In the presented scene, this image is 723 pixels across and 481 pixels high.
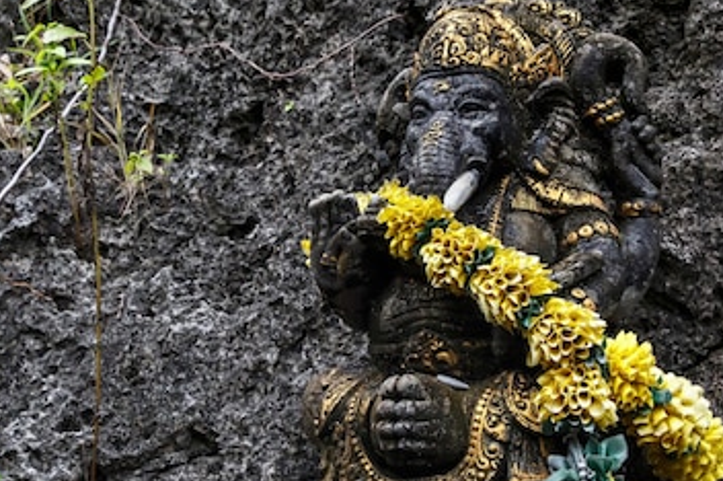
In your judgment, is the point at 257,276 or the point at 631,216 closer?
the point at 631,216

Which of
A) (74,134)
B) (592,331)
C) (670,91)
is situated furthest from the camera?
(74,134)

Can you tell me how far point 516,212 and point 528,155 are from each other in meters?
0.14

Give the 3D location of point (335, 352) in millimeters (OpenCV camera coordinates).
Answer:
(-70, 304, 3232)

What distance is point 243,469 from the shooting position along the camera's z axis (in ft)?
10.4

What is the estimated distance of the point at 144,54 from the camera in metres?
3.84

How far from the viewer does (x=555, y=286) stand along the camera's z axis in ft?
8.05

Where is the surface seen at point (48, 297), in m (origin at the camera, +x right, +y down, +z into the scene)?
(-0.90, 0.16, 3.40)

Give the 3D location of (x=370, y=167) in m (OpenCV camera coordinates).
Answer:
(0.03, -0.21, 3.36)

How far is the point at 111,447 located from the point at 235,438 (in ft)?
1.12

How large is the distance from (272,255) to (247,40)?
758 mm

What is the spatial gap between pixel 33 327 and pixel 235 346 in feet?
1.90

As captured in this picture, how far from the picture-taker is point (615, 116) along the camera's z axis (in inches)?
108

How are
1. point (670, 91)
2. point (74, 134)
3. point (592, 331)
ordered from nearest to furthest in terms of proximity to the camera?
point (592, 331) < point (670, 91) < point (74, 134)

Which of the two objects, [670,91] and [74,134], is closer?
[670,91]

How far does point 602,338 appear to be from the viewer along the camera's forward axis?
2419 millimetres

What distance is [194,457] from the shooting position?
128 inches

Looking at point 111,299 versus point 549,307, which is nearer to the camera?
point 549,307

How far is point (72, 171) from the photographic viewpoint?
11.7 ft

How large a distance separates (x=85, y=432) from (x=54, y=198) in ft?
2.40

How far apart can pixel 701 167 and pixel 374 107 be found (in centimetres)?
94

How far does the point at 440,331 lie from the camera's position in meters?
2.58

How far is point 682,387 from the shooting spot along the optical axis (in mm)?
2442
